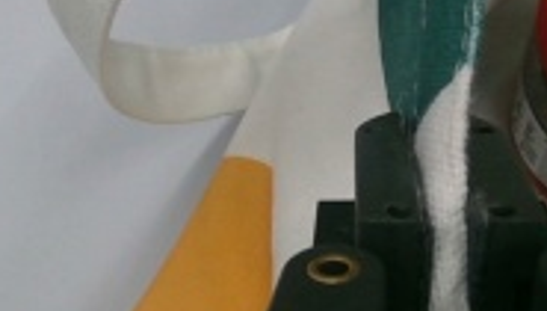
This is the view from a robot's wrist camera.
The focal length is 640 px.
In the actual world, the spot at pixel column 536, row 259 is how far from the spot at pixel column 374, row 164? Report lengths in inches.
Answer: Estimated: 1.0 in.
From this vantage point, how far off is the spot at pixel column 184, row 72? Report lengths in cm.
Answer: Estimated at 21.1 cm.
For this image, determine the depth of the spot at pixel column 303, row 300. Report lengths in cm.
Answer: I'd say 6.8 cm.
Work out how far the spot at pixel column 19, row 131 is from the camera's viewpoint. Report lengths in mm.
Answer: Roughly 246 mm from the viewpoint.
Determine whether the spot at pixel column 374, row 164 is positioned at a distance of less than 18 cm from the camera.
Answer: Yes
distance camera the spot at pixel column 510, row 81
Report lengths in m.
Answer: Somewhere near 0.198 m.
